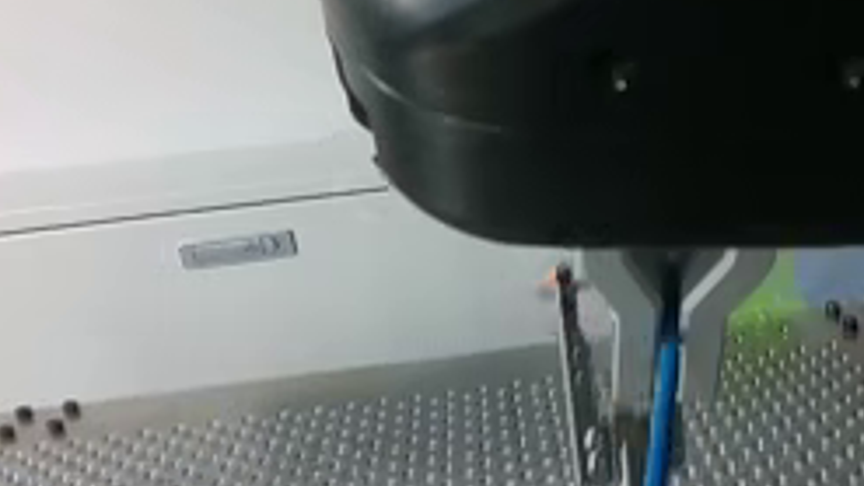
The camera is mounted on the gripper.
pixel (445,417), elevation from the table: 0 cm
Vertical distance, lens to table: 25 cm
